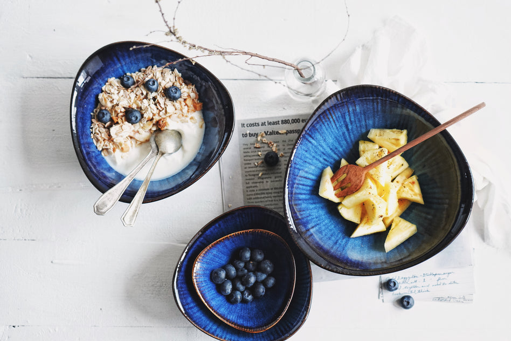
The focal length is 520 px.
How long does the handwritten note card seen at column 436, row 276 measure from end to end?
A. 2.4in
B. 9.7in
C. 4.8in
C.

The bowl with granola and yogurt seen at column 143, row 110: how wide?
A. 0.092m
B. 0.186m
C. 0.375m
B.

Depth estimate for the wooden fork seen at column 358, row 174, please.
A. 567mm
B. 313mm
A.

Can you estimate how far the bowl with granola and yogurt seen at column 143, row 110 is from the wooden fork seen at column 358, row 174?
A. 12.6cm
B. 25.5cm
B.

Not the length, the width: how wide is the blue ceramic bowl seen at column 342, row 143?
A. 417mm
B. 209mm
B.

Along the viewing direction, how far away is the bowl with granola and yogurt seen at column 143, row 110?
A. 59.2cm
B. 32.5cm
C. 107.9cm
A.

